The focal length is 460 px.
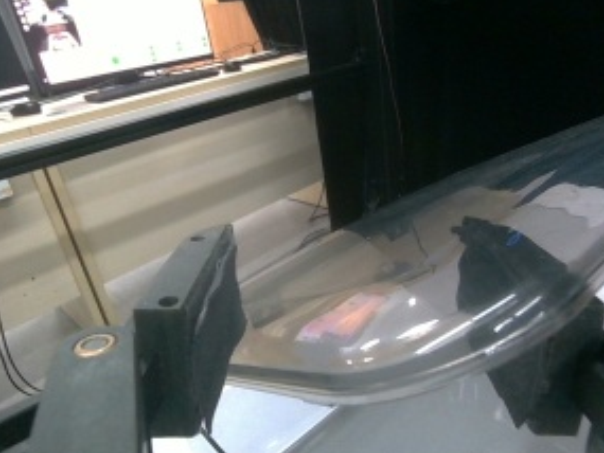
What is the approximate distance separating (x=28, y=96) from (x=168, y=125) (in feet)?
2.35

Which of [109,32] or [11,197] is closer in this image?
[11,197]

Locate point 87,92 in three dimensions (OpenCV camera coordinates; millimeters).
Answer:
(-696, -438, 1498)

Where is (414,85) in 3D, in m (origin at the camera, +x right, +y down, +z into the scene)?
(0.334, -0.419, 1.370)

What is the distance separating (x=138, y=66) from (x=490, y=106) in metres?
1.15

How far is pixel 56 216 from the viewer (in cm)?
124.3

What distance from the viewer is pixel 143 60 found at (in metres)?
1.58

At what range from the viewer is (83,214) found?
51.23 inches

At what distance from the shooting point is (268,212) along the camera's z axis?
2.23 m

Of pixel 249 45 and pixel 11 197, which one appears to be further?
pixel 249 45

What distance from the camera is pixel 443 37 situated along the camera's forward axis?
1.31 meters

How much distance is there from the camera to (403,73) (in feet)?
4.39

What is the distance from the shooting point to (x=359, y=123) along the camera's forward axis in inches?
55.95

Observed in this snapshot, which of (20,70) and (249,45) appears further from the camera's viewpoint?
(249,45)

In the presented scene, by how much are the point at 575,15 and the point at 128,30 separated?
4.281 feet

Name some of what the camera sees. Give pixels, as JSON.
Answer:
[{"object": "long desk", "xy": [66, 119]}]

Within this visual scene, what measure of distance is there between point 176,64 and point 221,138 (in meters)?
0.36

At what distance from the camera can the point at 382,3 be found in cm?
124.9
